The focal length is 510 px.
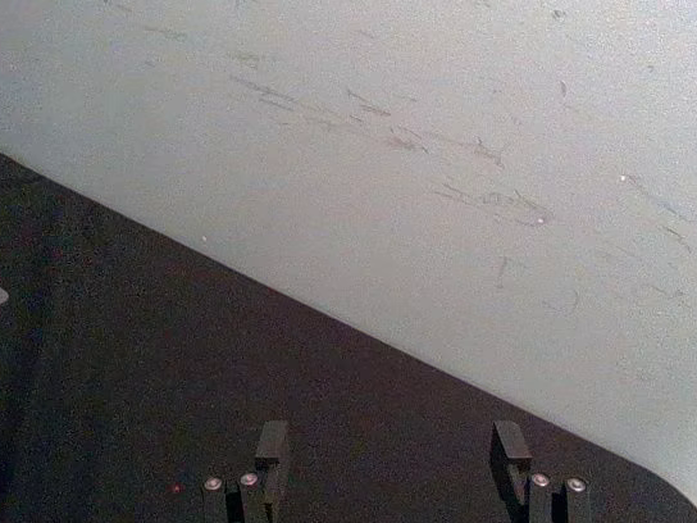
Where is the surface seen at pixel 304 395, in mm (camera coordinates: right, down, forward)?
(-30, 93, 349)

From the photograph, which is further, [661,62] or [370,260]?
[370,260]

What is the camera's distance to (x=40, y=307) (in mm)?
340

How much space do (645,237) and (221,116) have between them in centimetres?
34.7

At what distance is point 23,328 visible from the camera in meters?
0.319

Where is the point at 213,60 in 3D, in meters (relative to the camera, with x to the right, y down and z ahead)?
(-0.109, -0.163, 0.417)

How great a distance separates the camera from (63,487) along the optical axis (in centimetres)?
24.4

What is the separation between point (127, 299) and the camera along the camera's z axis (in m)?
0.375

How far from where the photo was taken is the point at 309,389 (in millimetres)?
355

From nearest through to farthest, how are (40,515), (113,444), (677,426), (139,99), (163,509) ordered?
(40,515) < (163,509) < (113,444) < (677,426) < (139,99)

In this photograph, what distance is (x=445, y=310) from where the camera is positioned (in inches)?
16.70

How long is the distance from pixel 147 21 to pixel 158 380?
0.295 m

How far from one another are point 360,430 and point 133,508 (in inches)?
5.74

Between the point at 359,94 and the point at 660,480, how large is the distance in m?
0.397

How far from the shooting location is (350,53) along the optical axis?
381 mm

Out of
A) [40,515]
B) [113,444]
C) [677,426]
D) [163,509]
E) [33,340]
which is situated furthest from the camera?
[677,426]

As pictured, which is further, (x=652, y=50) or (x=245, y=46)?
(x=245, y=46)

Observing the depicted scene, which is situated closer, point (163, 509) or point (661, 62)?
point (163, 509)

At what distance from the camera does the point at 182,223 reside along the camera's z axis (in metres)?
0.477

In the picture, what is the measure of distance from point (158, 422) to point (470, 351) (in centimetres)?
25.6

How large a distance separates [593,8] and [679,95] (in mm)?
80

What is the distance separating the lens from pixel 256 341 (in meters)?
0.382

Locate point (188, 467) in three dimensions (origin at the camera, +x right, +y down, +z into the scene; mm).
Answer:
(-87, 112, 274)
